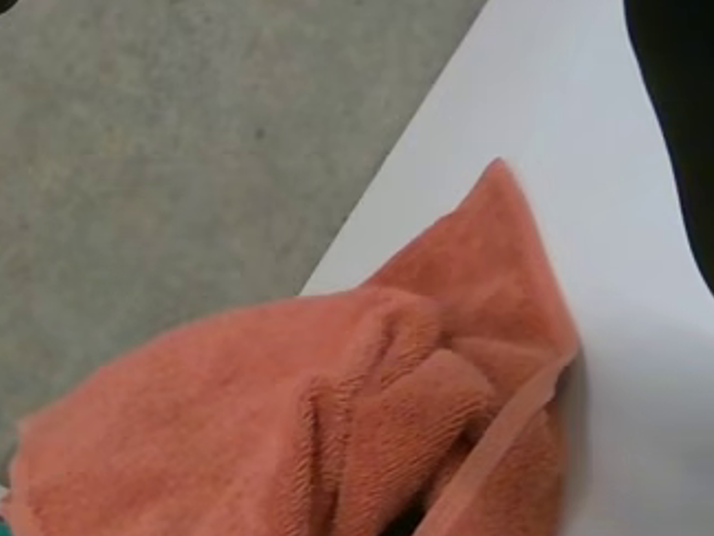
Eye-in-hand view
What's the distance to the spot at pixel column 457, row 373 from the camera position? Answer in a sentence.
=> Seen from the camera, the spot at pixel column 457, row 373 lies at a depth of 314 mm.
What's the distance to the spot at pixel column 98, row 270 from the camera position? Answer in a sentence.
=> Seen from the camera, the spot at pixel column 98, row 270 lies at a depth of 678 mm.
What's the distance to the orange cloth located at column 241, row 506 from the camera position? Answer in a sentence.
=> Seen from the camera, the orange cloth located at column 241, row 506 lies at a depth of 297 mm.
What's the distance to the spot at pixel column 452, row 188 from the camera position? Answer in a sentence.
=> Seen from the camera, the spot at pixel column 452, row 188 lies at a depth of 560 mm.
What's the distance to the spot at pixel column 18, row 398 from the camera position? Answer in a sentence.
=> Seen from the camera, the spot at pixel column 18, row 398 lies at a depth of 683 mm.
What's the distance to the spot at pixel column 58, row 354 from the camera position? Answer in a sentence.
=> Seen from the camera, the spot at pixel column 58, row 354 lies at a depth of 684 mm.
